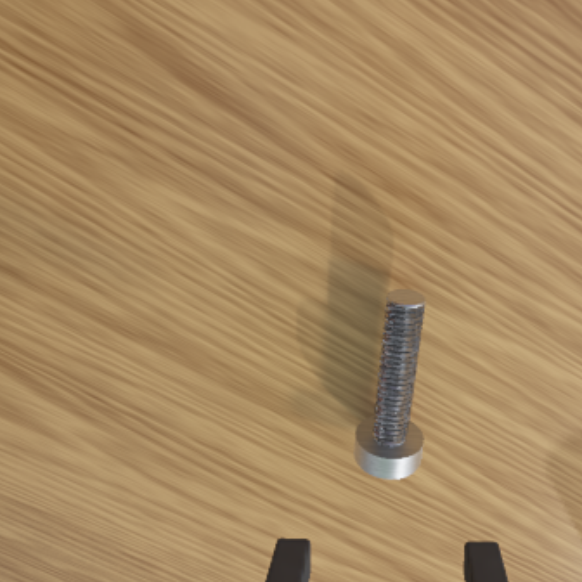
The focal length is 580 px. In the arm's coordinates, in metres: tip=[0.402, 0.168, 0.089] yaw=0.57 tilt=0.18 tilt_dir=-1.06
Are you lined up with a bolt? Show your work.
Bolt: at (390, 430)
Going straight down, the gripper lands at: (390, 392)
Offset right in the image ≈ 0.000 m
Offset up in the image ≈ -0.013 m
Image right, in the arm's axes = (cos(yaw), sin(yaw)) = (cos(0.57), sin(0.57)) = (0.842, 0.540)
Image up, in the arm's axes = (-sin(yaw), cos(yaw)) = (-0.540, 0.842)
Move = offset right × image right + offset up × image up = 0.000 × (0.842, 0.540) + (-0.013) × (-0.540, 0.842) = (0.007, -0.011) m
Target = tip + move = (0.402, 0.168) + (0.007, -0.011) = (0.409, 0.157) m
Length of the move = √(0.007² + (-0.011)²) = 0.013 m
Lined up (within 0.02 m)? 0.013 < 0.02, so yes
